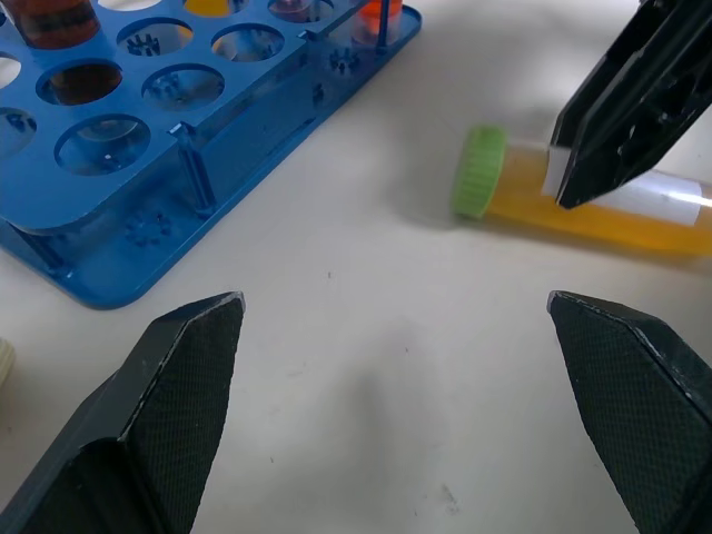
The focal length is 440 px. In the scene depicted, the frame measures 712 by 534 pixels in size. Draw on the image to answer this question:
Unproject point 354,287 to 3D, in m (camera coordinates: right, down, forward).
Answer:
(0.000, 0.007, 0.160)

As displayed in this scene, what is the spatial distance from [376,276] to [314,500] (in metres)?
0.08

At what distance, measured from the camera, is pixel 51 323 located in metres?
0.15

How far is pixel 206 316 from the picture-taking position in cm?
8.2

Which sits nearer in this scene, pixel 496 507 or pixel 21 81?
pixel 496 507

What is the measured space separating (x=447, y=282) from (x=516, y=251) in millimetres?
31

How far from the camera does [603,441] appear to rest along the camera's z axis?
8.0cm

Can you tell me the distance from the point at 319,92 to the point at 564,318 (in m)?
0.15

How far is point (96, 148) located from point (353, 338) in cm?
11.9

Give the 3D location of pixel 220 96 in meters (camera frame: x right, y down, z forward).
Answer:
(-0.047, -0.061, 0.154)

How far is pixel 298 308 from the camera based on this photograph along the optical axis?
15.4cm

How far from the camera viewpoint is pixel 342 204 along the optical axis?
0.602 feet

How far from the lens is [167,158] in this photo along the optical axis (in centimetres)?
14.0

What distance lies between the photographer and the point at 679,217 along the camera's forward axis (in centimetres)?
16.3

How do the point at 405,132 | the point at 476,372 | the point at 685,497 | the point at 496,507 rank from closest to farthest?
1. the point at 685,497
2. the point at 496,507
3. the point at 476,372
4. the point at 405,132

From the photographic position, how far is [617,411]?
0.07 meters

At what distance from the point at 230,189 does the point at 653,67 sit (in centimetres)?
14.6

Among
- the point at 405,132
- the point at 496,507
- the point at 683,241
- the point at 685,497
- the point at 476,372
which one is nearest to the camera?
the point at 685,497

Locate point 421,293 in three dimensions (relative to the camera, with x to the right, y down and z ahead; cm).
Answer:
(2.3, 0.9, 15.9)

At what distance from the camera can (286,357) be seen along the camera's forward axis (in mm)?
144

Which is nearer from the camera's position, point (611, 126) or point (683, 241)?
point (611, 126)

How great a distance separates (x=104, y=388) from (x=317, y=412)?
79mm
